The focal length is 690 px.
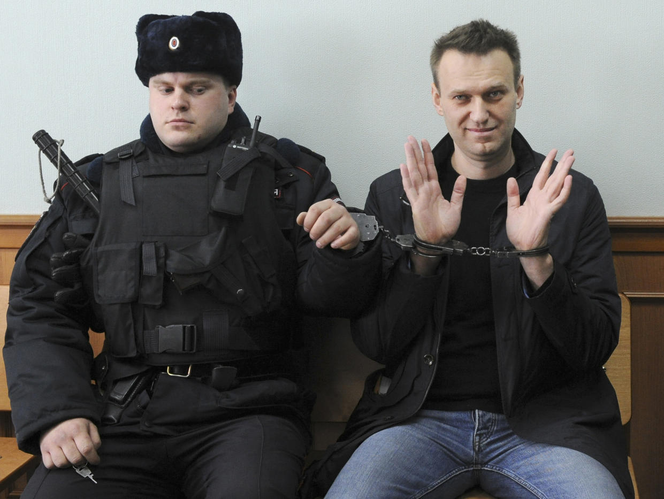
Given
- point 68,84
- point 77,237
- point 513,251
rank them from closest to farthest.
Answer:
point 513,251, point 77,237, point 68,84

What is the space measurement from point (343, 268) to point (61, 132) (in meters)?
1.17

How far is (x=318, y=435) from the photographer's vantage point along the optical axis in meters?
2.14

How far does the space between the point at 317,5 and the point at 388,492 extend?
4.66ft

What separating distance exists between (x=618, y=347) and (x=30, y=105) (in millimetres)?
1966

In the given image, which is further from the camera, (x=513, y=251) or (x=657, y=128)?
(x=657, y=128)

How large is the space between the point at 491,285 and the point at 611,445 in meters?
0.47

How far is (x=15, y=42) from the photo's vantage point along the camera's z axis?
222 centimetres

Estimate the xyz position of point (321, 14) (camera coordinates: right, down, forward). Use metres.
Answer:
(-0.03, -0.72, 2.11)

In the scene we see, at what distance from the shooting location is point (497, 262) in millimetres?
1748

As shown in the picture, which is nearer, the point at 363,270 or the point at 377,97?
the point at 363,270

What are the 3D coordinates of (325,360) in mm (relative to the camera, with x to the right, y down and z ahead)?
(-21, 341, 2121)

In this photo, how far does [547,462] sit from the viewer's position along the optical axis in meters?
1.57

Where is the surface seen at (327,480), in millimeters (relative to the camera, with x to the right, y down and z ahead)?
(-11, 571, 1701)

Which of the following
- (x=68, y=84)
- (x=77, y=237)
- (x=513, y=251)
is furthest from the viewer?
(x=68, y=84)

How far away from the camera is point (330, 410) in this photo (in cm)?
210

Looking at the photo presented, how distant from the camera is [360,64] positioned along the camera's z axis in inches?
83.5

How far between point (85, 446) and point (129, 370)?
0.77 feet

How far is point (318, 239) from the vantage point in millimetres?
1630

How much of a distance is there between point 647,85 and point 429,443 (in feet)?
4.09

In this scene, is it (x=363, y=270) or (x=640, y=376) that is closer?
(x=363, y=270)

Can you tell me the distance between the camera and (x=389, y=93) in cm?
212

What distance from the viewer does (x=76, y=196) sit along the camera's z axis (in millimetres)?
1886
